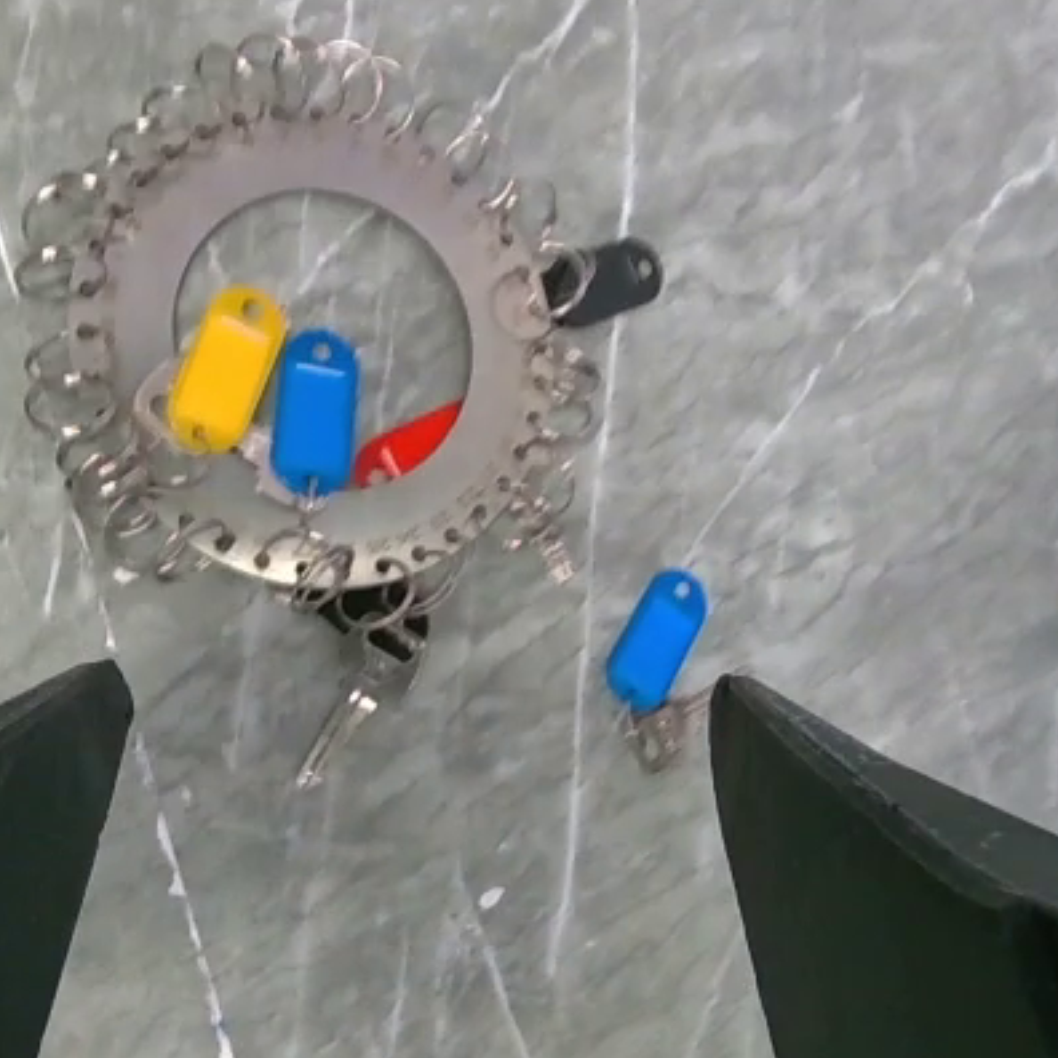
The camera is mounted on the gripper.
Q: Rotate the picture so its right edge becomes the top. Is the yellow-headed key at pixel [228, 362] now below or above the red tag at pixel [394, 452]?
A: Below.
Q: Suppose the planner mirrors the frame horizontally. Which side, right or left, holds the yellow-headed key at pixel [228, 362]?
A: Right.
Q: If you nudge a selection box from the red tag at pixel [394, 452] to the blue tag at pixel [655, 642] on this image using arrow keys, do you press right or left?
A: Right.
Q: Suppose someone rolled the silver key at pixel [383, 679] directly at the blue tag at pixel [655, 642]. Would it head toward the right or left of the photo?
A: Right.
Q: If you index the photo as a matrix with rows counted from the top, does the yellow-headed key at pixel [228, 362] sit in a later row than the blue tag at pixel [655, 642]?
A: No.
